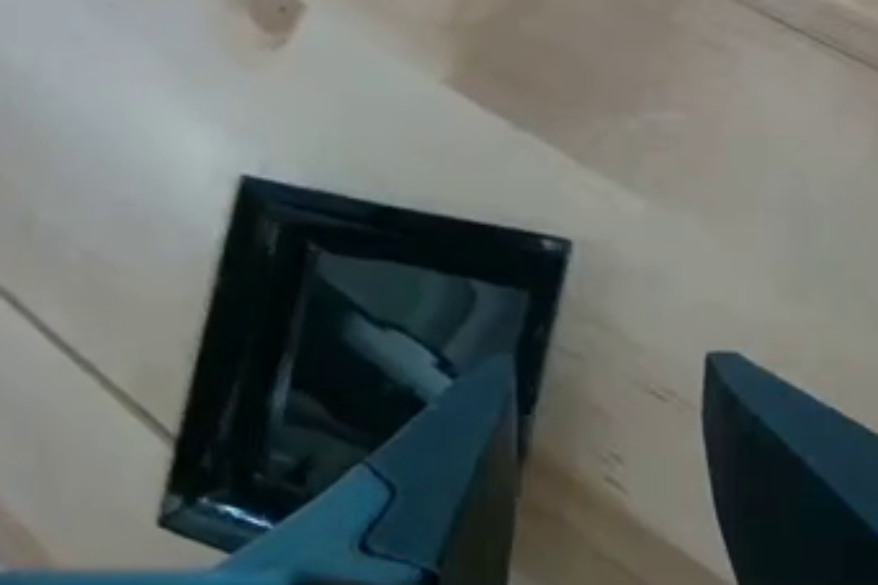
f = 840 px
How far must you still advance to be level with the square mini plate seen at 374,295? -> 1.6 in
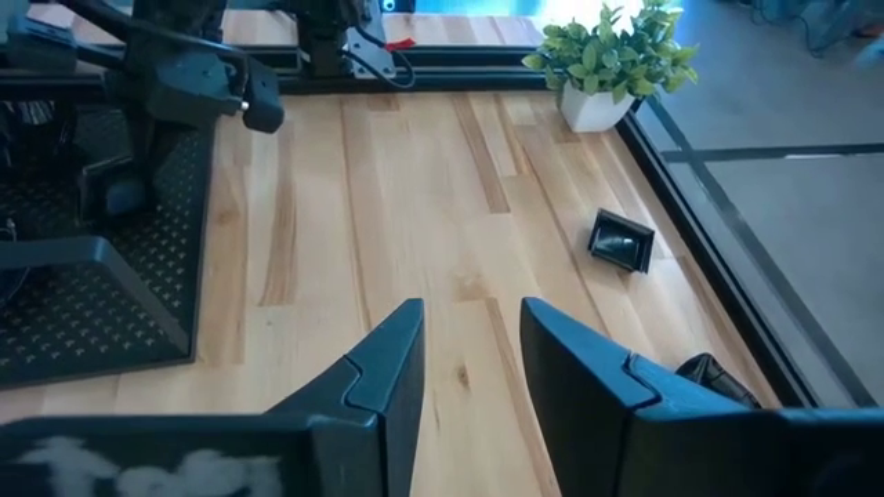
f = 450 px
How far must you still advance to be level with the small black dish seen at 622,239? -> 13.5 in
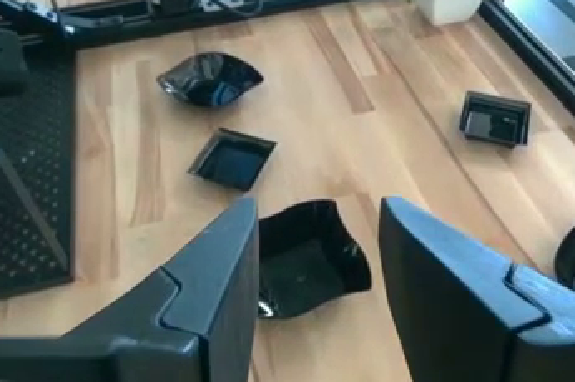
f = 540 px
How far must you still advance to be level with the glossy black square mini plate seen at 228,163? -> 14.2 in
